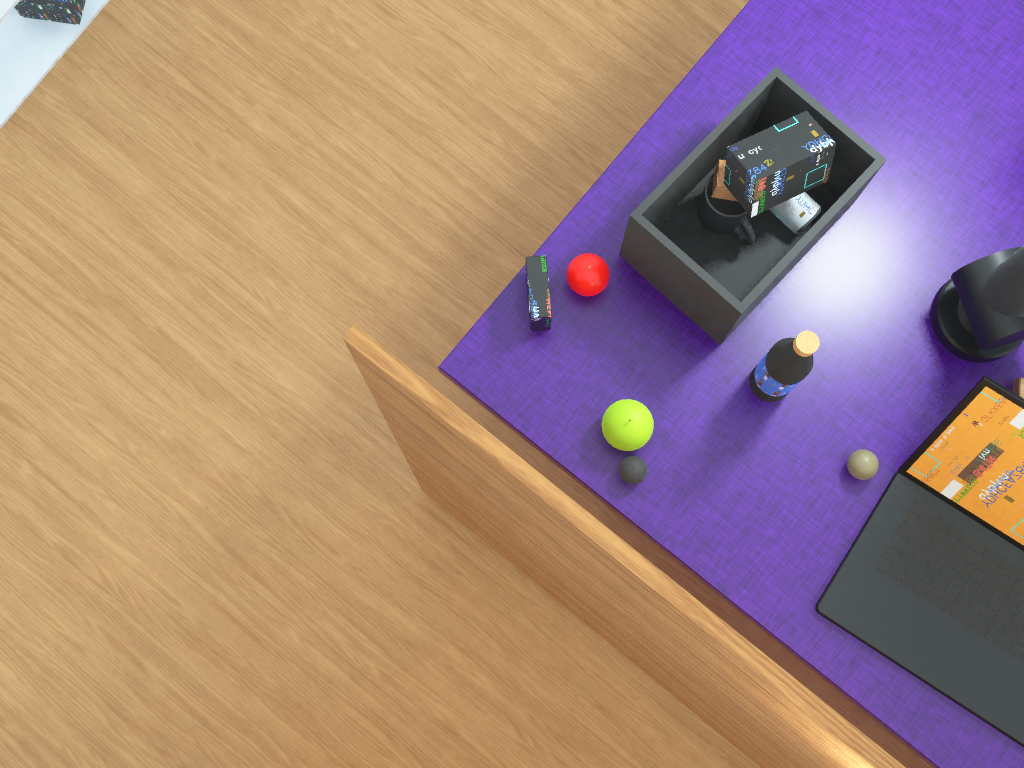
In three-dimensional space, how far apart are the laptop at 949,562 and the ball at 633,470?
~0.46 m.
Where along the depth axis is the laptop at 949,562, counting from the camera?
~1.72 m.
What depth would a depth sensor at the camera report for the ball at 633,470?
~1.72 m.
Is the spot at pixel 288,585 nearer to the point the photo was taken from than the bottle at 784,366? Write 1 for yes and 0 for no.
0
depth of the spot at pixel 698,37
~2.74 m.
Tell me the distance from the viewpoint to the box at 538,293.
~1.74 m.
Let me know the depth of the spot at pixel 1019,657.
~1.69 m.
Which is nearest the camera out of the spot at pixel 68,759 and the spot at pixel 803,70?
The spot at pixel 803,70.
